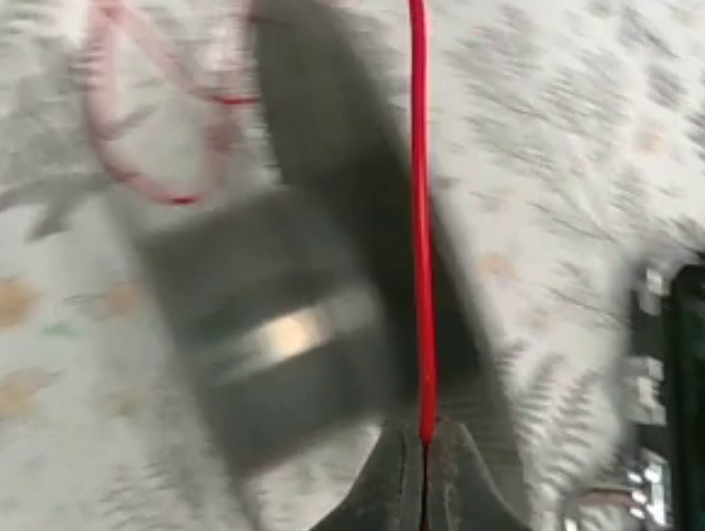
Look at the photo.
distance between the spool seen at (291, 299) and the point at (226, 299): 0.022 meters
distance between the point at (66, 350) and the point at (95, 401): 0.023 meters
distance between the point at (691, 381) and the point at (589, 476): 0.065 meters
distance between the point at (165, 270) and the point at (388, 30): 0.159 meters
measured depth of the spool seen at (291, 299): 0.332 meters
